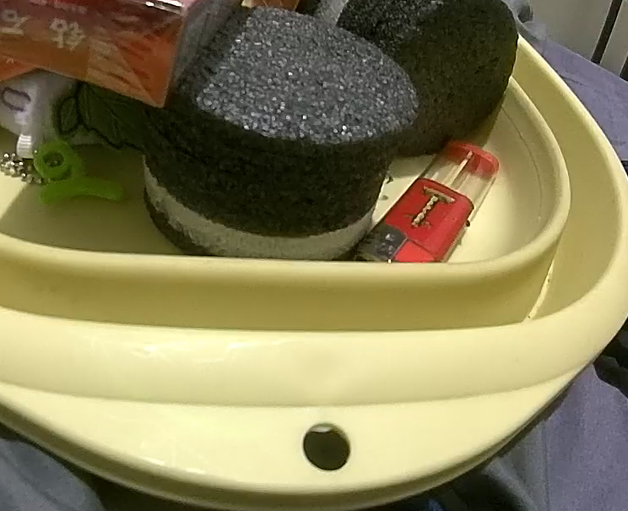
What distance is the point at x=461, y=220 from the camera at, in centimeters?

about 14.2 cm

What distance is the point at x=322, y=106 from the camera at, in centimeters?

about 10.9 cm

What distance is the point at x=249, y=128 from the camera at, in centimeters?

about 9.9 cm

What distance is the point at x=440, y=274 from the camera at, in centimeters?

about 10.0 cm

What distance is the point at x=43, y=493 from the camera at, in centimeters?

about 7.5 cm

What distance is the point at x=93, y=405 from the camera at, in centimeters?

about 6.8 cm

